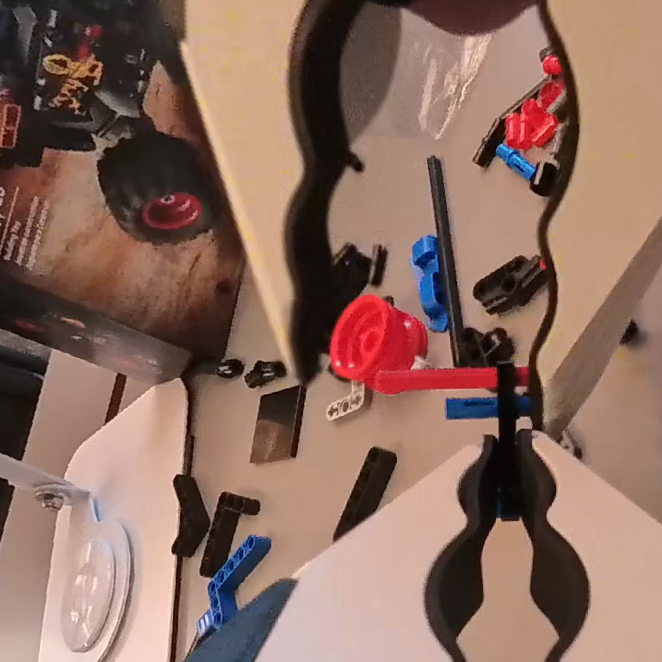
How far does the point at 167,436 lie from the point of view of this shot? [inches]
15.8in
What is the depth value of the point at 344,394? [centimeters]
28.9cm
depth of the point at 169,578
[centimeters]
34.6cm
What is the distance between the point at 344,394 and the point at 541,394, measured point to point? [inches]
6.3in
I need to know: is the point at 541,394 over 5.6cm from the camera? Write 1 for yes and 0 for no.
1
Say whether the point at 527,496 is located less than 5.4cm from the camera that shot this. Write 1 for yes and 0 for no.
0
